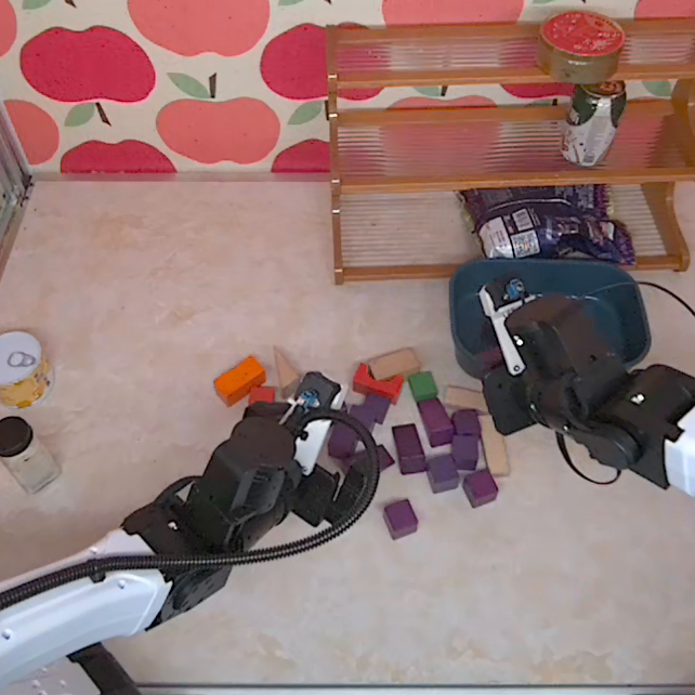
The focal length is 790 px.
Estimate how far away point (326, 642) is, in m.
0.815
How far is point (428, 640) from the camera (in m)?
0.817
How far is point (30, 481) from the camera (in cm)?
87.7
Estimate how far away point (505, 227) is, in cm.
108.0
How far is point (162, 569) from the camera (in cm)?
59.5
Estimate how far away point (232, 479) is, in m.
0.631
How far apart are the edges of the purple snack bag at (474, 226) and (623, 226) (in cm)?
20.2
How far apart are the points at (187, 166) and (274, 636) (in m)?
0.717
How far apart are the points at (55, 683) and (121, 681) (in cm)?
7.3
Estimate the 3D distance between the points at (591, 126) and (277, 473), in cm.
58.4
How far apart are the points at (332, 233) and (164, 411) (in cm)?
33.4
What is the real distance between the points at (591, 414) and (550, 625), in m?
0.325
